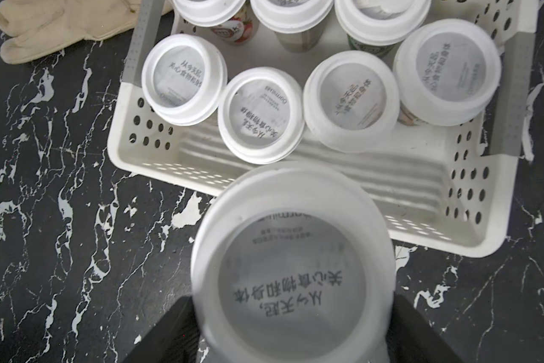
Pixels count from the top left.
To grasp the lid at (351, 87), the gripper must open about 6.9 cm.
Of the lid at (351, 87) and the white plastic basket, the one sitting further away is the white plastic basket.
From the lid at (351, 87) to the white plastic basket at (439, 188) it is 12.8 cm.
